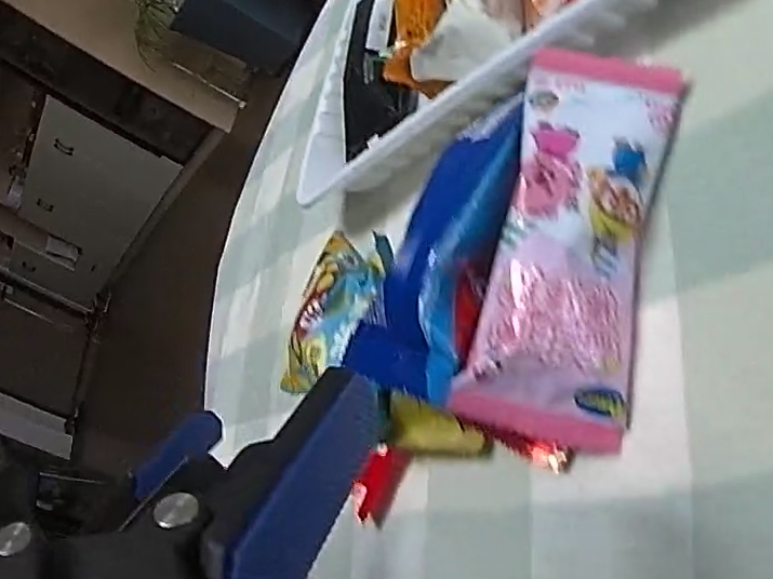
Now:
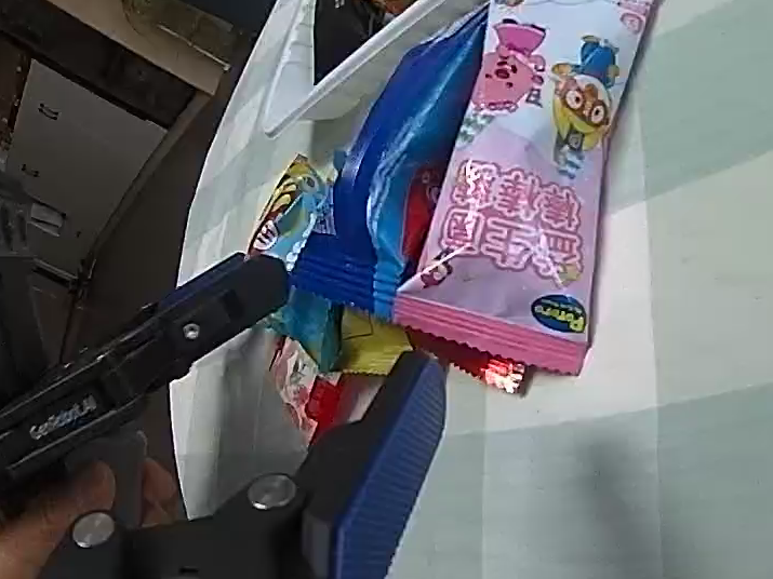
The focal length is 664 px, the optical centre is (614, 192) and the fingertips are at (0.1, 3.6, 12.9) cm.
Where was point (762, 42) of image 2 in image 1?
out of view
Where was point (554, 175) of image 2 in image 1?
[591, 275]
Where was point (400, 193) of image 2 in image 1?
[448, 291]
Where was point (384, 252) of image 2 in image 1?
[436, 346]
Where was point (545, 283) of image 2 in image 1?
[587, 376]
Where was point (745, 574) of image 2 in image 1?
out of view
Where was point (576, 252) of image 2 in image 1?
[614, 346]
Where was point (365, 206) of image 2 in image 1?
[417, 304]
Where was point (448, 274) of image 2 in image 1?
[497, 370]
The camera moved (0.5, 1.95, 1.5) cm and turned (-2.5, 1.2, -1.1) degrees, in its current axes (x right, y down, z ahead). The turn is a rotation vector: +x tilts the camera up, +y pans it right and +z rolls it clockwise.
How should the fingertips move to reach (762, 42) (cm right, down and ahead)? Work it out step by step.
In image 1: out of view, so can't triangulate
Depth by eye ≈ 16.9 cm
Right of the camera ≈ 3.9 cm
Down from the camera ≈ -4.0 cm
From the fingertips = (right, down, depth) - fingertips = (3.9, -4.0, 16.9) - (0.1, 3.6, 12.9) = (3.8, -7.6, 4.0) cm
Between the fingers? no
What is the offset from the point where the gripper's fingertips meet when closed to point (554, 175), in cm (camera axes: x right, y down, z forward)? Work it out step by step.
In image 1: (591, 275)
Lens distortion: small
Corrected for the turn = (591, 275) rotated by (2.5, -1.2, 1.1) degrees = (576, 245)
Disparity in y = 245 - 175 = 70 px
Pixels from centre = 245 - 192 = 53 px
Depth = (focal length · move down - pixels from centre · move ahead) / disparity = (664 · 1.95 - 53 · 1.5) / 70 = (1294.8 - 79.5) / 70 = 1215.3 / 70 = 17.4 cm
Right of the camera = (x - centre x) · depth / focal length = (554 - 614) · 17.4 / 664 = -1.6 cm
Down from the camera = (y - centre y) · depth / focal length = (175 - 192) · 17.4 / 664 = -0.4 cm
From the fingertips = (right, down, depth) - fingertips = (-1.6, -0.4, 17.4) - (0.1, 3.6, 12.9) = (-1.7, -4.0, 4.5) cm
Between the fingers? no
